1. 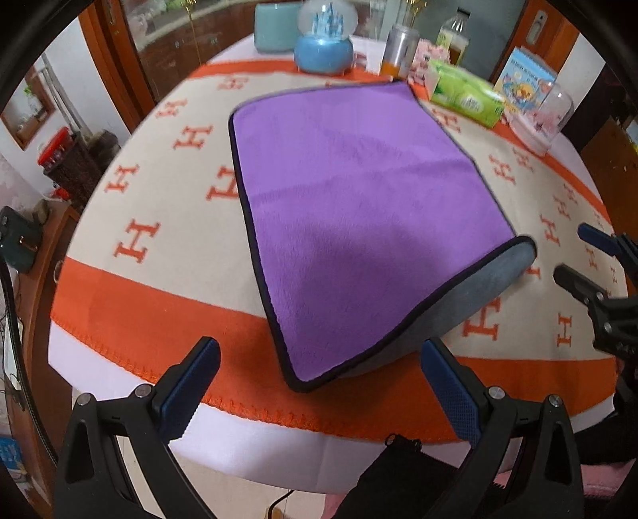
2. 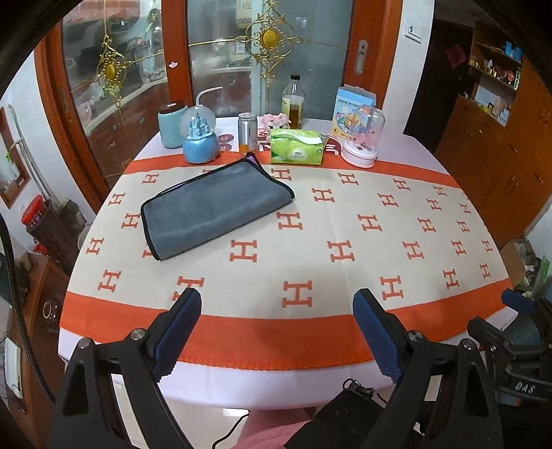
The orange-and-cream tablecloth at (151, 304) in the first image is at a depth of 179mm.
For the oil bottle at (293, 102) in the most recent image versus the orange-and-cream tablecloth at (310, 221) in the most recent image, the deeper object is the oil bottle.
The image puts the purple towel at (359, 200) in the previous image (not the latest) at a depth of 219mm.
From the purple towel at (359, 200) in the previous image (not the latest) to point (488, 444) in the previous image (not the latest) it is 210mm.
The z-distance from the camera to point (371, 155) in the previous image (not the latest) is 242mm.
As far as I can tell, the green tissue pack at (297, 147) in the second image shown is 495mm from the camera.
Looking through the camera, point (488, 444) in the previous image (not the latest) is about 42mm away.
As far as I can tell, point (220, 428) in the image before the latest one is 150mm from the camera.
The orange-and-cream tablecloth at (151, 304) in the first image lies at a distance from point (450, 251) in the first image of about 278mm.
